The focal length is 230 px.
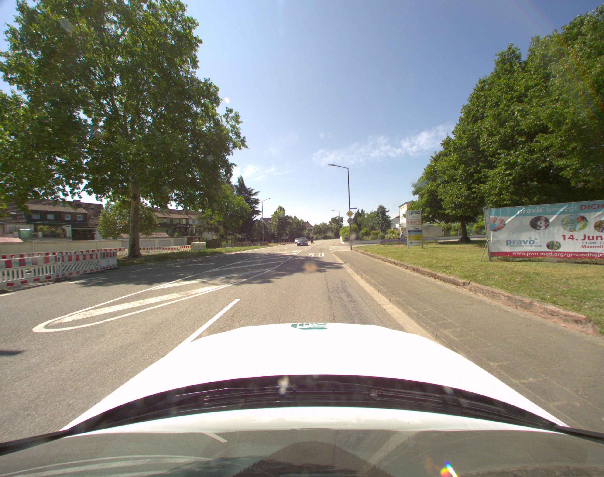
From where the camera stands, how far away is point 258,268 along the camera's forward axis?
1184 centimetres

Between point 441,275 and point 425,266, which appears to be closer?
point 441,275

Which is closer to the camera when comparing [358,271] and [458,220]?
[358,271]

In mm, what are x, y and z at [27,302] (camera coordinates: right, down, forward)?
(-7152, 1656, 5802)

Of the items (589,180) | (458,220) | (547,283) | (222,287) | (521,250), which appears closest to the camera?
(547,283)

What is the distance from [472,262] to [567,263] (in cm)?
246

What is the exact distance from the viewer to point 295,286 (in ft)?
23.7

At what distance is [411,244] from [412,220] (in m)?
1.85

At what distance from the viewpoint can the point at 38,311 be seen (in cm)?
497

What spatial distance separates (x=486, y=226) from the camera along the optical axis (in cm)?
855

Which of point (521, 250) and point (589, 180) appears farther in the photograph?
point (589, 180)

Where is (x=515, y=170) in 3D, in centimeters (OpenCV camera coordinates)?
(1022, -319, 1101)

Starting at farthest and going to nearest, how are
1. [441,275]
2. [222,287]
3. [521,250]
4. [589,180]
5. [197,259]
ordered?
1. [197,259]
2. [589,180]
3. [521,250]
4. [222,287]
5. [441,275]

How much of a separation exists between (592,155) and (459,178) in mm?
8168

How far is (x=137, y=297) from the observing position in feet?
19.9

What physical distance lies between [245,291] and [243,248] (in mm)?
26263

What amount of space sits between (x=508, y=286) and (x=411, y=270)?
3746mm

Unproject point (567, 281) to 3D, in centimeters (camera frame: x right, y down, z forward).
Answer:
(578, 95, 499)

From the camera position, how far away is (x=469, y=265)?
25.1 feet

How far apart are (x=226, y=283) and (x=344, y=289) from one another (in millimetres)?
4147

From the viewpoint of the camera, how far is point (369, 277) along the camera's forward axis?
26.7ft

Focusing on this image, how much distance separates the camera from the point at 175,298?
233 inches

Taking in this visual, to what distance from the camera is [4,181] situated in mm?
11782
